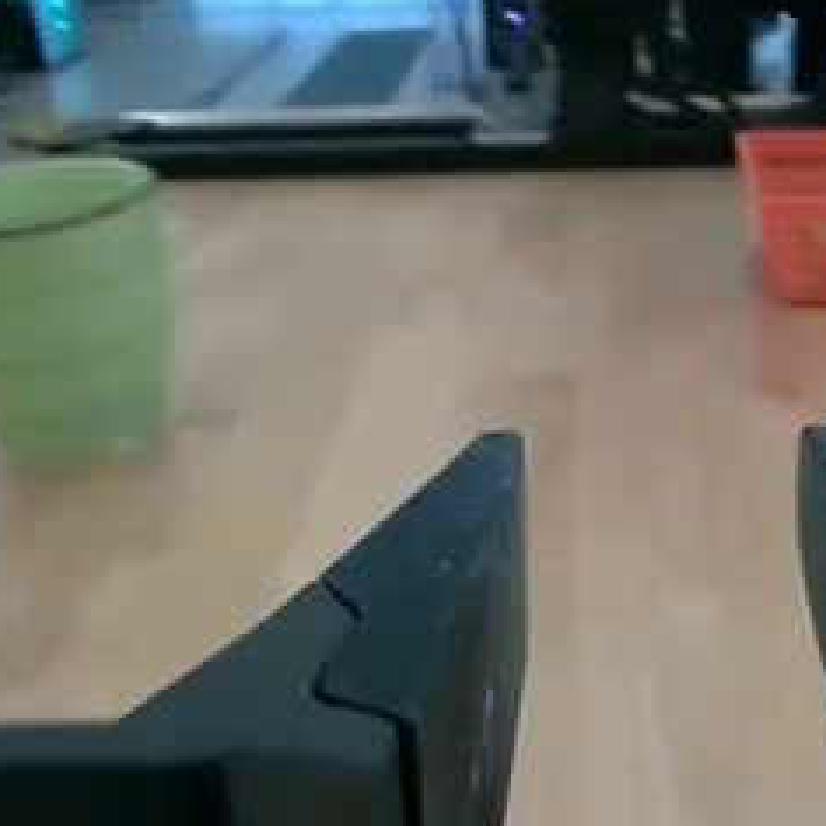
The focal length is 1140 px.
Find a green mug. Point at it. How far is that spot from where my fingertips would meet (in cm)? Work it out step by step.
Where the fingertips would meet: at (652, 465), depth ≈ 11.0 cm
Green mug: at (36, 232), depth ≈ 38.1 cm
Forward = object depth - fingertip depth = 38.1 - 11.0 = 27.1 cm
Right of the fingertips ≈ -18.2 cm
Down from the fingertips ≈ -3.1 cm
Distance = √(forward² + right² + down²) = √(27.1² + (-18.2)² + (-3.1)²) = 32.8 cm
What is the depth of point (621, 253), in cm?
61.2
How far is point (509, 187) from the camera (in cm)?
71.9
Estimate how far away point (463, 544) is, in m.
0.079
